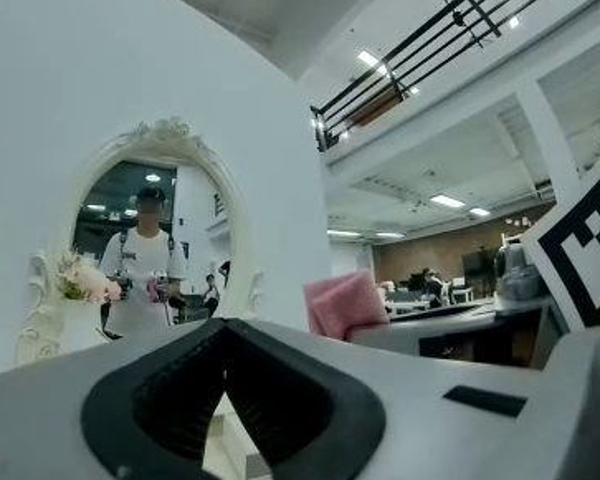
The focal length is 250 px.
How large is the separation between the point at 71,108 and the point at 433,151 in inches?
133.18

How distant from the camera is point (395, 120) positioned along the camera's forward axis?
2581mm

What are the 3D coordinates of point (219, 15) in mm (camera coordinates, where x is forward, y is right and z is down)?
(3322, -1223, -4143)

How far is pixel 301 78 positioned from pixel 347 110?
129.1cm

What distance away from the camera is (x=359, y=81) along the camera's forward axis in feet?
10.346

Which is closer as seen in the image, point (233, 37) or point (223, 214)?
point (223, 214)

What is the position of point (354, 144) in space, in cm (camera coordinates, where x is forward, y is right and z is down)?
(308.3, 72.6, -116.4)

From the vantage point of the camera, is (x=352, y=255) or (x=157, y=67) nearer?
(x=157, y=67)

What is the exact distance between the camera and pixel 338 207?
470.0 centimetres

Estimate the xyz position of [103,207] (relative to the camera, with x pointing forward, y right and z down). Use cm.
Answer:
(50.3, -49.8, -6.9)

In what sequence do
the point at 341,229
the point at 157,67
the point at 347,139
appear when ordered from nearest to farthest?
1. the point at 157,67
2. the point at 347,139
3. the point at 341,229

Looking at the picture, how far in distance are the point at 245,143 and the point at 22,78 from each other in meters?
0.776

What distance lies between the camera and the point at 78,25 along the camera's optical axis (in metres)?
0.429

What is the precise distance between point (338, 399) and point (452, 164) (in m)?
4.402

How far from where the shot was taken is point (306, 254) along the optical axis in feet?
2.967

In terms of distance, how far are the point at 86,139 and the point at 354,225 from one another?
223.66 inches

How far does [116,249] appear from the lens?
0.522m

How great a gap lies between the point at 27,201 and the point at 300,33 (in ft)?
16.234

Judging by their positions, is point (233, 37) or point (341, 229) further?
point (341, 229)

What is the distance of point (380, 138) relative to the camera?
283.2 centimetres

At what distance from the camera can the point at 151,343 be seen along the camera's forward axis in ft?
0.262

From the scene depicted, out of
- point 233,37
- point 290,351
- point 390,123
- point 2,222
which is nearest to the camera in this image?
point 290,351

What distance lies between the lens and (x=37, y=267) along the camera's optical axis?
1.198ft
